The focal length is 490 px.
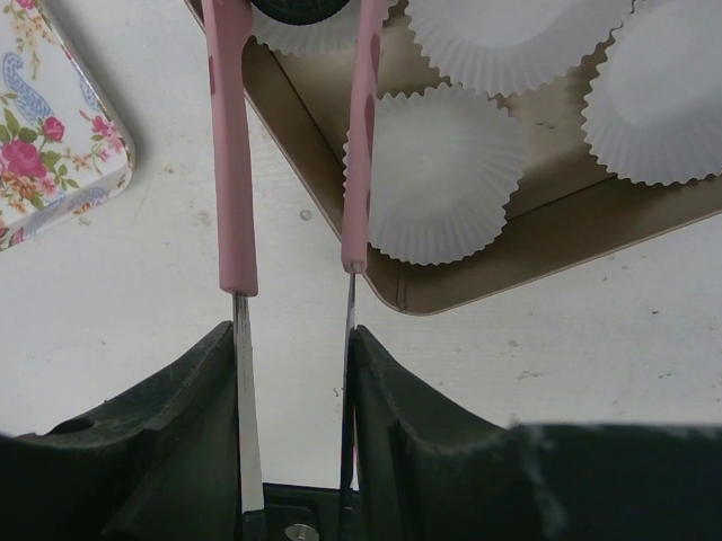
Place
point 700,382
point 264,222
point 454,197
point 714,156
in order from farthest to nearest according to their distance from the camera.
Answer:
point 700,382 > point 264,222 > point 454,197 > point 714,156

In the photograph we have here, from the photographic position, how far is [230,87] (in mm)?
129

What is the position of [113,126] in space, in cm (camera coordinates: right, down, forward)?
(-12.0, -7.0, 22.5)

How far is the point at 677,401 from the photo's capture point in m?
0.298

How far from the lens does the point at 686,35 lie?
0.197 meters

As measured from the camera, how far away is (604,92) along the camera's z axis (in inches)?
7.87

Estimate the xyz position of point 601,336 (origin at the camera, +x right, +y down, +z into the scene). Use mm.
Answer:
(131, 36, 280)

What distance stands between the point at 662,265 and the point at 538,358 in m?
0.080

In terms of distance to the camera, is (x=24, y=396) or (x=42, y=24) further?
(x=24, y=396)

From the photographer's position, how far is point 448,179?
0.238 metres

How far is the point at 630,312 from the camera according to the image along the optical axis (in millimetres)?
270

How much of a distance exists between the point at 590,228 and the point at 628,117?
0.164 feet

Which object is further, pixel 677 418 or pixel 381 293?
pixel 677 418

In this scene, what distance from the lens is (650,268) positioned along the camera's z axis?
25.5 centimetres

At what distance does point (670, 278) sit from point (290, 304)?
0.200m

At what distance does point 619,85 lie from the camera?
0.207 meters

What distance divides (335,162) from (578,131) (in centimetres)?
10.7

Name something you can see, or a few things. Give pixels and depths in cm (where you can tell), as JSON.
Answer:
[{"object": "white paper cup", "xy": [288, 40], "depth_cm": 18.9}, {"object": "dark brown cookie", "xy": [305, 9]}, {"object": "brown box", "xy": [536, 242], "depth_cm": 21.9}]
